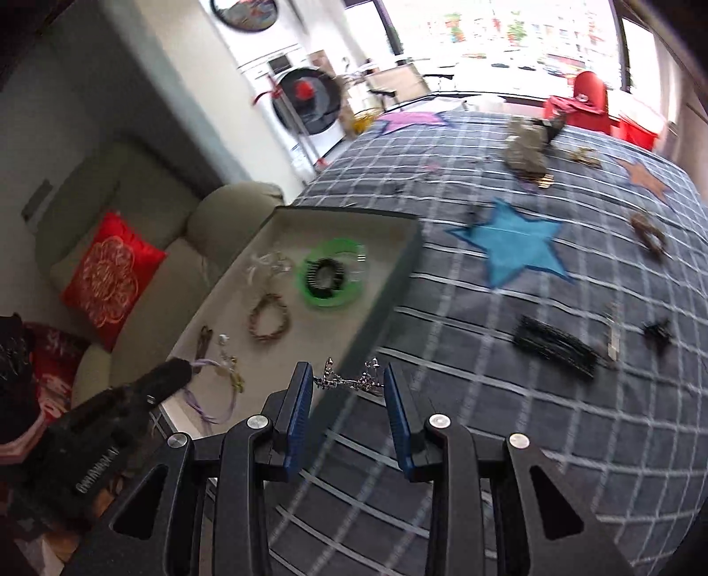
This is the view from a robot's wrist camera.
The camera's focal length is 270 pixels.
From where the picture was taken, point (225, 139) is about 82.5 cm away.
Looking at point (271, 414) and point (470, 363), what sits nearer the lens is point (271, 414).
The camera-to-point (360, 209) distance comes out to 28.0 cm.
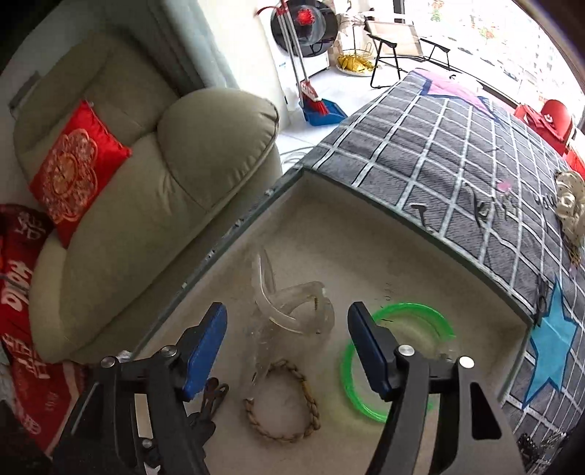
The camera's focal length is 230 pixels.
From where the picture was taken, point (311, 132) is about 106.9 cm away.
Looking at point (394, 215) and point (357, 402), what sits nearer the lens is point (357, 402).
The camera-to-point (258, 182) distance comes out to 44.3 cm.
